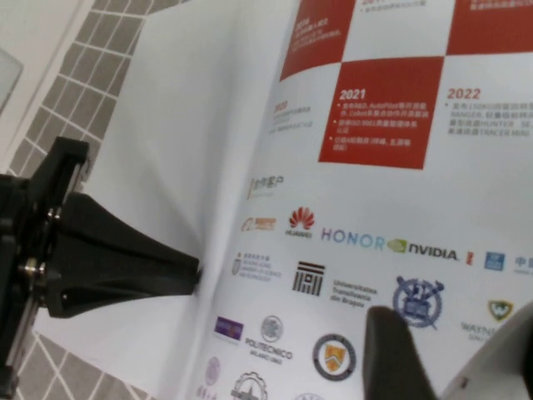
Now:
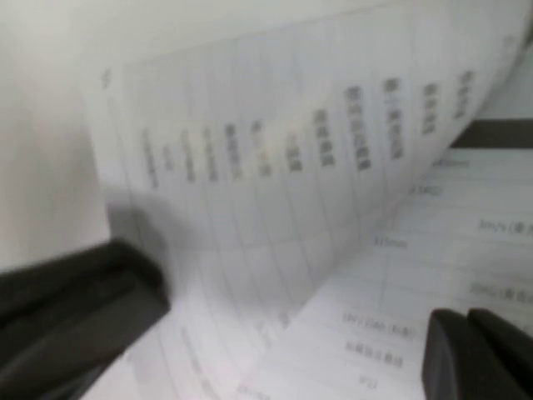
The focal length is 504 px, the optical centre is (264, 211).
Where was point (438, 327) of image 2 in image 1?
on the gripper
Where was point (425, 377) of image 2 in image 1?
on the gripper
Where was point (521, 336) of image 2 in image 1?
on the gripper
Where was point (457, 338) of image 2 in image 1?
on the gripper
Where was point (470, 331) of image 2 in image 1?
on the gripper
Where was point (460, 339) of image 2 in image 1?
on the gripper
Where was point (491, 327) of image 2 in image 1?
on the gripper
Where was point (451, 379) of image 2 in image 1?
on the gripper
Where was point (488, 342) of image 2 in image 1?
on the gripper
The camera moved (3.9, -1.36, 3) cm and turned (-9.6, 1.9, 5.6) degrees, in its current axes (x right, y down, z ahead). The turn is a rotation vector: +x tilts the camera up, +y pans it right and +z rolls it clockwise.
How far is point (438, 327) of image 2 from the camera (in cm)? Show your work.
Same point in image 1: it moves with the camera, so can't triangulate
Depth by eye ≈ 11.1 cm
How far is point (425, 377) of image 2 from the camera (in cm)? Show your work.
Same point in image 1: it moves with the camera, so can't triangulate
Depth by eye ≈ 12.2 cm
